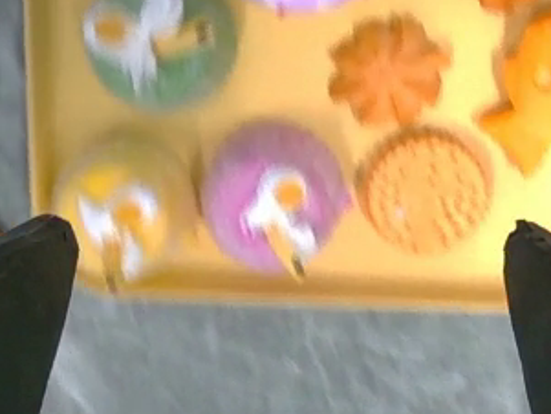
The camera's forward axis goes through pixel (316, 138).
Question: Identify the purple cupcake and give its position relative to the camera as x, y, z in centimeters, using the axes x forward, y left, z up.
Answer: (28.2, 1.5, -1.9)

